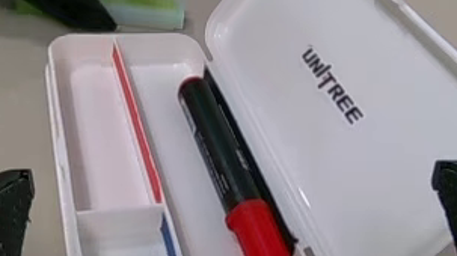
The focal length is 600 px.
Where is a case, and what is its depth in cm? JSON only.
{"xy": [346, 94], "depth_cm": 24.7}
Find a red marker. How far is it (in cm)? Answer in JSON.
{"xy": [249, 219], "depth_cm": 23.5}
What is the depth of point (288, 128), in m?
0.27
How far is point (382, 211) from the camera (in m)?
0.22
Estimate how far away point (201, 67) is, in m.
0.33
